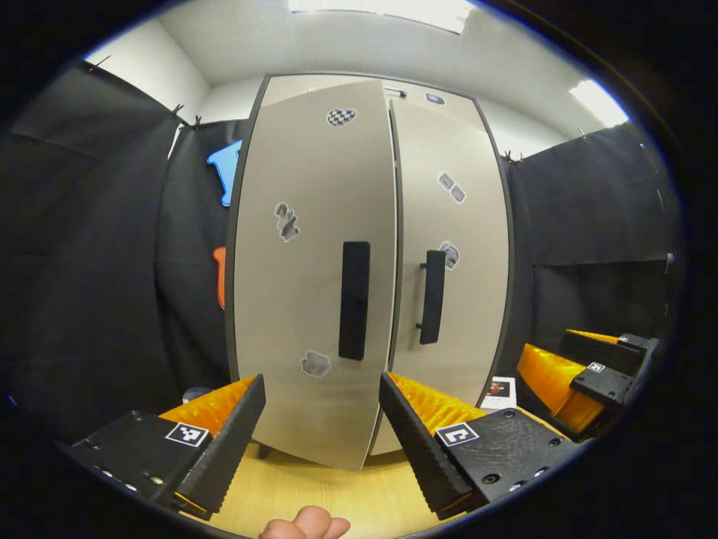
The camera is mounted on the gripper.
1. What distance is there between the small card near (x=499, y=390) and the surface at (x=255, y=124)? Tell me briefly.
1.018 metres
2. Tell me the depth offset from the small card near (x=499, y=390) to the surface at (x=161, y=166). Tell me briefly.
0.130 metres more distance.
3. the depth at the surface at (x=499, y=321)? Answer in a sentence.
It's roughly 0.396 metres from the lens.
